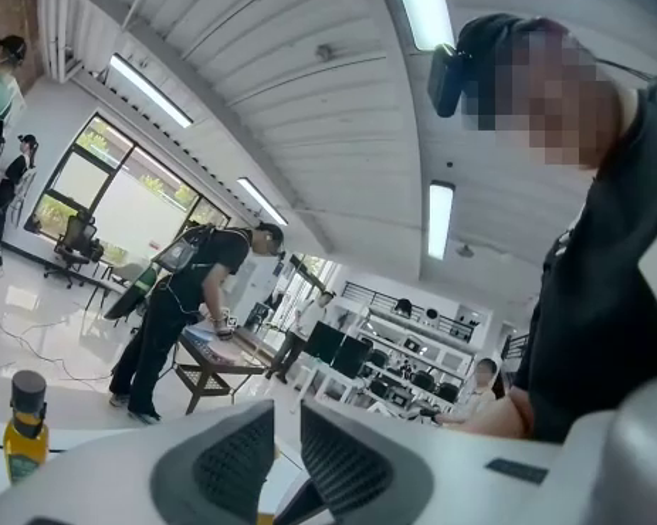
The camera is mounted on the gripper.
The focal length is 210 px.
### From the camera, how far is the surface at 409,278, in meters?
3.847 m

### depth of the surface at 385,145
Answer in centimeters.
195.2 cm

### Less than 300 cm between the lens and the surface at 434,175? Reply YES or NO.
YES

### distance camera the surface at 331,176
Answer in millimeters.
2675 mm

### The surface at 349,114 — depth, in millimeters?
1783 mm

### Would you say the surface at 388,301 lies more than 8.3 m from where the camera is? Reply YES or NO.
NO

